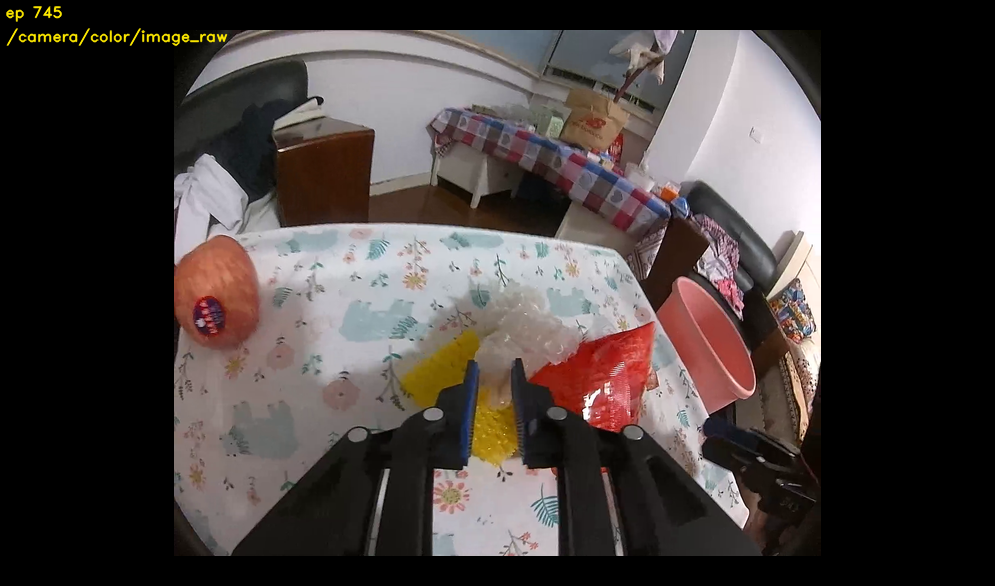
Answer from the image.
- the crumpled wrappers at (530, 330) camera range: 14.2 cm.
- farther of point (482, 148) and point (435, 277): Point (482, 148).
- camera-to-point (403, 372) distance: 14.8 cm.
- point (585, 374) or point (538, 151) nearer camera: Point (585, 374).
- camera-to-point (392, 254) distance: 20.4 cm.
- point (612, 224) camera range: 94.3 cm.
